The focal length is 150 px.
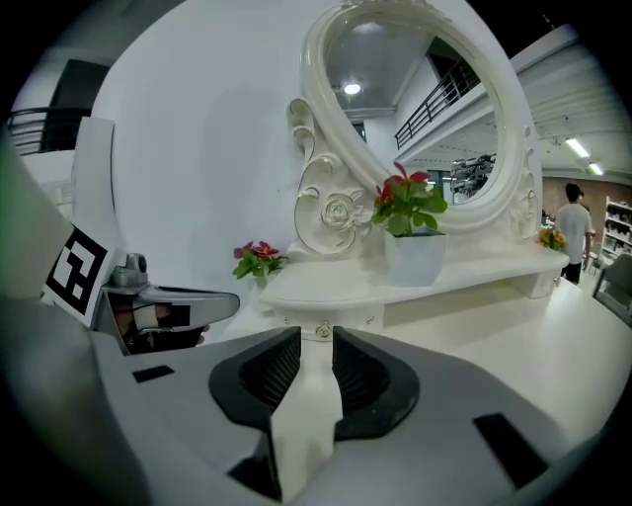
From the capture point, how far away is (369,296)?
0.551ft

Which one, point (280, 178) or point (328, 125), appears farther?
point (280, 178)

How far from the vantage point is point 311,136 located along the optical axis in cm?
22.1

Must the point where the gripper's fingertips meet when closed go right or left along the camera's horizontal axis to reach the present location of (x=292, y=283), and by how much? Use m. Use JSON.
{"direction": "left", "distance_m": 0.031}

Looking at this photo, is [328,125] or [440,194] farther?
[328,125]

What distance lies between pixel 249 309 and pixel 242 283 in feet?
0.327

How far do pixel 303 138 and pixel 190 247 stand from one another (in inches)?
17.25

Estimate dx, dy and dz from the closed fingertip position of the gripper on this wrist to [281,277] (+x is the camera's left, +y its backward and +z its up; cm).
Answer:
(5.5, -14.7, 1.0)

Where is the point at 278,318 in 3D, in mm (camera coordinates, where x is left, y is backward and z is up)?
(62, -225, -107)

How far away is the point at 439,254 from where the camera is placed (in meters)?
0.139

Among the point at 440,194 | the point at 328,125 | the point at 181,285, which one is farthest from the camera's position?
the point at 181,285

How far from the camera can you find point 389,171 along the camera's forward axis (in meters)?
0.213

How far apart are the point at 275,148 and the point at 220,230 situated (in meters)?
0.242

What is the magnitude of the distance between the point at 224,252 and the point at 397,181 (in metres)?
0.411

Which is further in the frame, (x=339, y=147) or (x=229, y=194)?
(x=229, y=194)

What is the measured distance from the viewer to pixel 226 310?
5.23 inches

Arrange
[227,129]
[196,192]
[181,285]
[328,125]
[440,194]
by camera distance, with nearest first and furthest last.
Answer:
[440,194] → [328,125] → [227,129] → [196,192] → [181,285]

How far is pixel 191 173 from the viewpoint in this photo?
1.004 feet

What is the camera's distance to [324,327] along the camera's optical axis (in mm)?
197

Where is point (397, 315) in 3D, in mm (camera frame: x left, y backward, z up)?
(-141, -234, -112)

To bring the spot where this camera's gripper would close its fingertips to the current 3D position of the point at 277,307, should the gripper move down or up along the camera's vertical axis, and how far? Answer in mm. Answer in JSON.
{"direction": "down", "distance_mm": 30}

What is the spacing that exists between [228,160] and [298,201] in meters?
0.221

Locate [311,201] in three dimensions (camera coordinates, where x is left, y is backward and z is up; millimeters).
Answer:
(11, -261, 93)

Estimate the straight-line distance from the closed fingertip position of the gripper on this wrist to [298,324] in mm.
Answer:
119

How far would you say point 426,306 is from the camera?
0.235 meters

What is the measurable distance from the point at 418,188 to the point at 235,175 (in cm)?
36.3

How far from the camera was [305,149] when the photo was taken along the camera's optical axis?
0.243 meters
